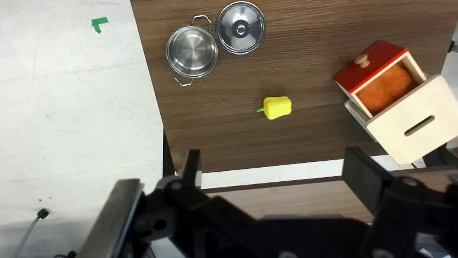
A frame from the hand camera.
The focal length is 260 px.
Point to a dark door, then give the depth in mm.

No dark door visible.

Find the open drawer. Give the pixel, then the depth in mm.

376,61, 490 millimeters

